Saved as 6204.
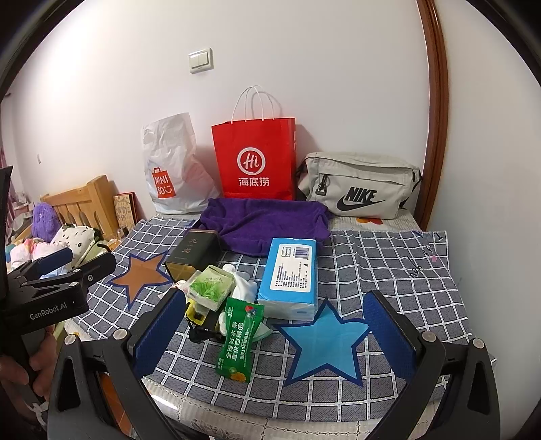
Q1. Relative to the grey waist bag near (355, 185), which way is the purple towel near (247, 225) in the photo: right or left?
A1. left

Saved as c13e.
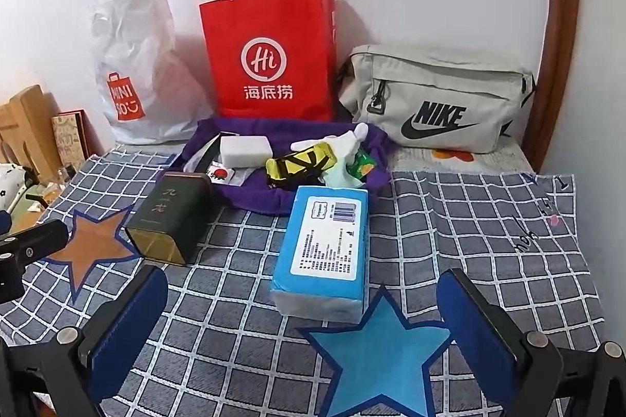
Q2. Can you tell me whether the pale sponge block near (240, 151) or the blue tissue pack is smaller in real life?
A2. the pale sponge block

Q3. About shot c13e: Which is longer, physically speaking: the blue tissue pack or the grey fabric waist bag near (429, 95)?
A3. the grey fabric waist bag

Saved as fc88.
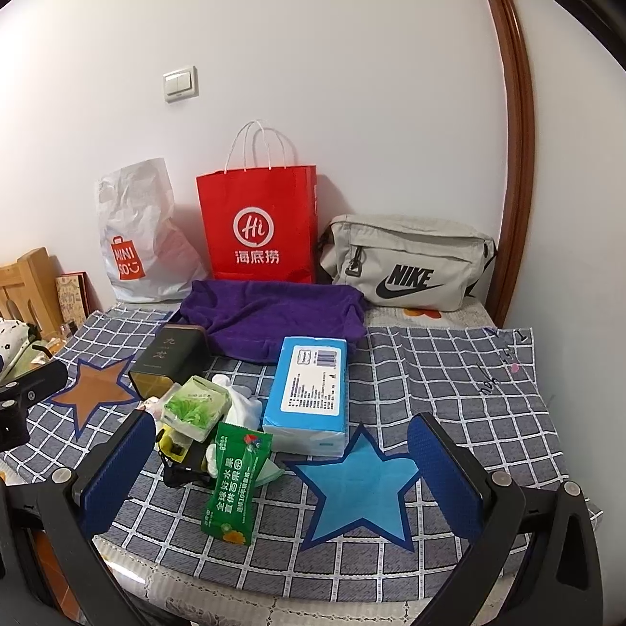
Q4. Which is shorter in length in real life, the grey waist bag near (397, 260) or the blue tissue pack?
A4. the blue tissue pack

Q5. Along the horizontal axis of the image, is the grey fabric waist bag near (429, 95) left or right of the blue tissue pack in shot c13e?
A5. right

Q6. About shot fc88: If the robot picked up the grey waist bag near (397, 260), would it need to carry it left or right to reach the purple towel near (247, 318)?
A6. left

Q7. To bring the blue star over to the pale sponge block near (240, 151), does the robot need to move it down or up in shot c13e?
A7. up

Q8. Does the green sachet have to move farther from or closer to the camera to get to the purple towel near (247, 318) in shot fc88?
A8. farther

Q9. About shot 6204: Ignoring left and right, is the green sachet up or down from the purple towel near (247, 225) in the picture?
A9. down

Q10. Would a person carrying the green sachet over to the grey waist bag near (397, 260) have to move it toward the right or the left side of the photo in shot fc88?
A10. right

